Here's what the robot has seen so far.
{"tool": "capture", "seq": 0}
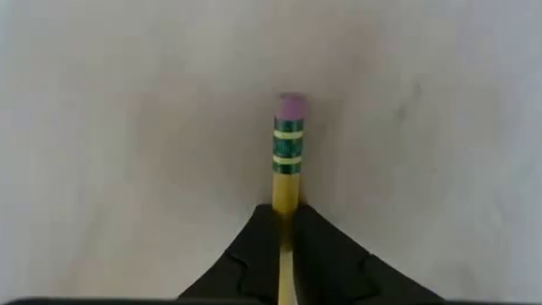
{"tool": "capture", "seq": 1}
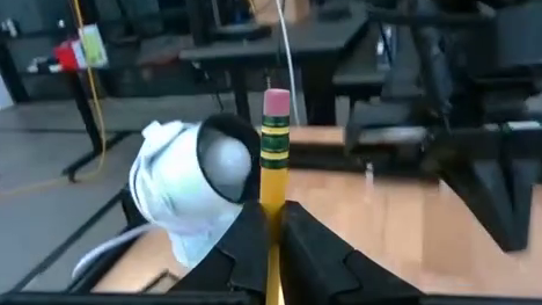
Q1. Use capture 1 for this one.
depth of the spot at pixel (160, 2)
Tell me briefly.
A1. I'd estimate 337.6cm.

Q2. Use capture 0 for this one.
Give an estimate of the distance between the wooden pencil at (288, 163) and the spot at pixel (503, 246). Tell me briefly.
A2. I get 6.4cm.

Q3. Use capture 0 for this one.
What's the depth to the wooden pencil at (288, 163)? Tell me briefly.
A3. That's 9.9cm.

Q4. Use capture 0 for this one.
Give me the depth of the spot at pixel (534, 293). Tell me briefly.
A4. 11.2cm or so.

